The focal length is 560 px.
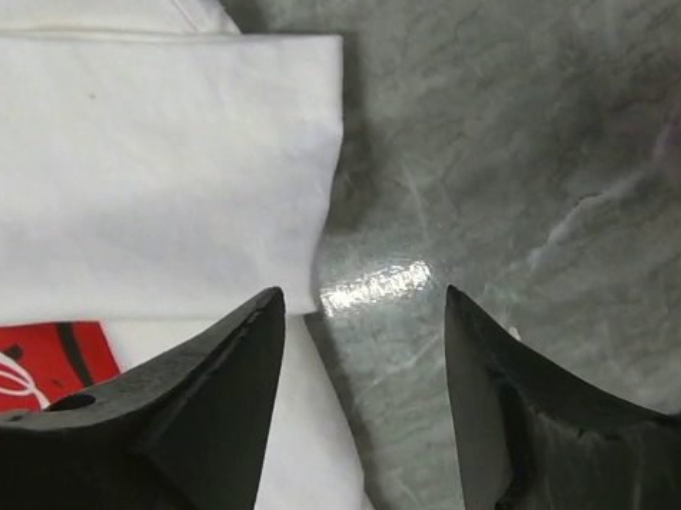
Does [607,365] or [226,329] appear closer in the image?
[226,329]

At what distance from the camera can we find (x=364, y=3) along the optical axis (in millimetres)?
175

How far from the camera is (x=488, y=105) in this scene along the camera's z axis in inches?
6.95

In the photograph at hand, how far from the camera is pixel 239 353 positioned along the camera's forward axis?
108 millimetres

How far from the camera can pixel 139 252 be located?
0.21m

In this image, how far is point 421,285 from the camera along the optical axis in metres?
0.21

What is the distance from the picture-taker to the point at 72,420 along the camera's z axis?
0.223 ft

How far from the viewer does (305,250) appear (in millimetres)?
199

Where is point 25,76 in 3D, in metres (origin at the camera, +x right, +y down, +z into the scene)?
(-0.108, -0.061, 0.197)

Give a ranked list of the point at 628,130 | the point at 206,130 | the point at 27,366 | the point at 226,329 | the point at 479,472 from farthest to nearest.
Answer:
the point at 27,366, the point at 206,130, the point at 628,130, the point at 226,329, the point at 479,472

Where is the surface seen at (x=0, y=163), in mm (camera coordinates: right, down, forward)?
(-122, -33, 209)

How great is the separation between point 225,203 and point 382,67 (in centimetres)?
7.1

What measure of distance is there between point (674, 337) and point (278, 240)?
143mm

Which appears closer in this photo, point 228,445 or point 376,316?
point 228,445

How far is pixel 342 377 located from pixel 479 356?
0.457 ft

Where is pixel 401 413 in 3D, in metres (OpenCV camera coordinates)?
(0.025, 0.064, 0.229)

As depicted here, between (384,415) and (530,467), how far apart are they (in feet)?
0.57

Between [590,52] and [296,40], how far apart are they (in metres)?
0.09

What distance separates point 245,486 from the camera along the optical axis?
114 millimetres

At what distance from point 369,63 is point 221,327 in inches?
4.19

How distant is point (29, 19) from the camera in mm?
187

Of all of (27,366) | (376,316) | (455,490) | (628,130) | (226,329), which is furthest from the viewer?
(27,366)

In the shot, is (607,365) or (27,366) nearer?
(607,365)
